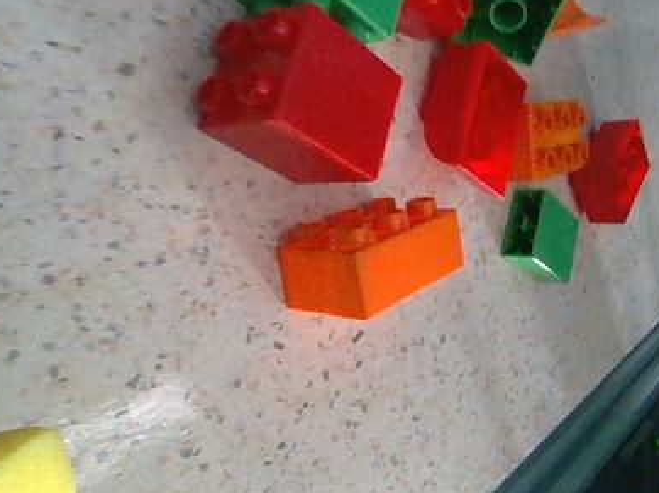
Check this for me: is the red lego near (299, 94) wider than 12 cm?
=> No.
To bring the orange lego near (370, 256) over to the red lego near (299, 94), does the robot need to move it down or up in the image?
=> Up.
